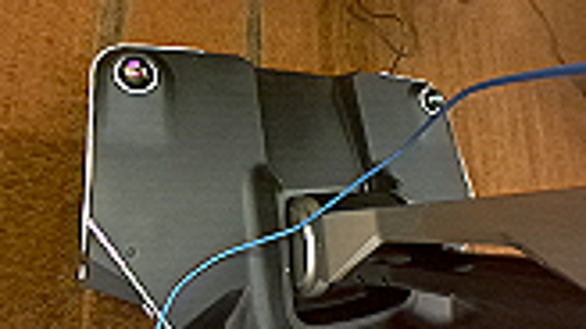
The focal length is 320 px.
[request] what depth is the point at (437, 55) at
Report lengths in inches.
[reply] 44.7 inches.
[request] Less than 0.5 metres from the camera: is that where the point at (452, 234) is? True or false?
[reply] True.
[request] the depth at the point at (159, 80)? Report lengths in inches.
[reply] 17.6 inches.
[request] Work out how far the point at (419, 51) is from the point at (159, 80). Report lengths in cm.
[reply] 93.6 centimetres.
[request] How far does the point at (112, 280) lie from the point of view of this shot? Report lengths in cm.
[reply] 38.7 centimetres.
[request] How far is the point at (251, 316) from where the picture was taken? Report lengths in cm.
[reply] 38.6 centimetres.
